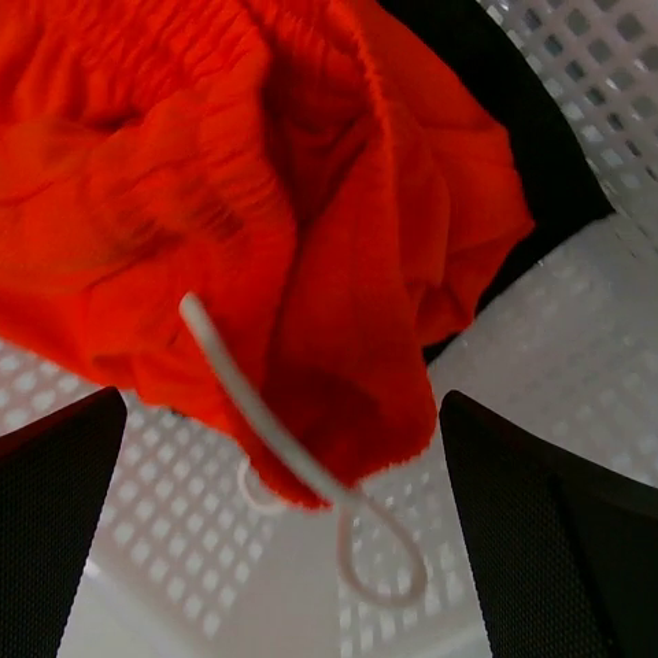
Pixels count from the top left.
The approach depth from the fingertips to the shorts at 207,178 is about 0.026 metres.
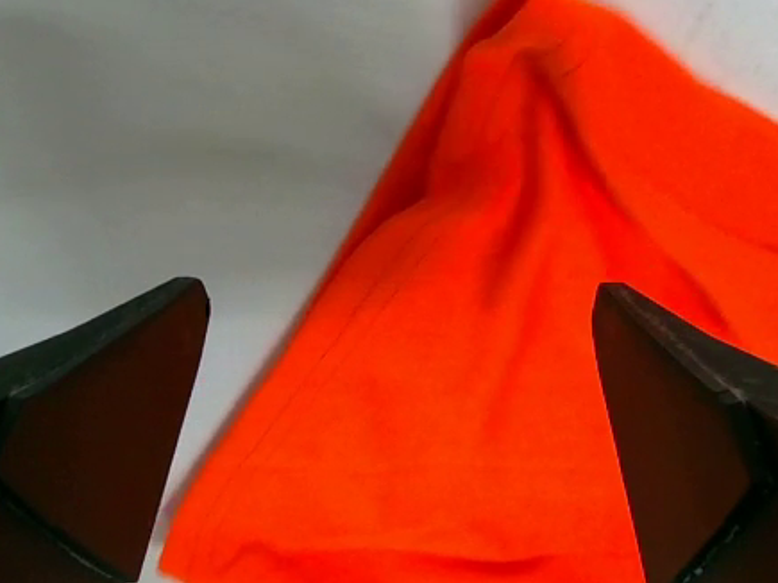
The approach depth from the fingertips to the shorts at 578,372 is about 0.044 metres.
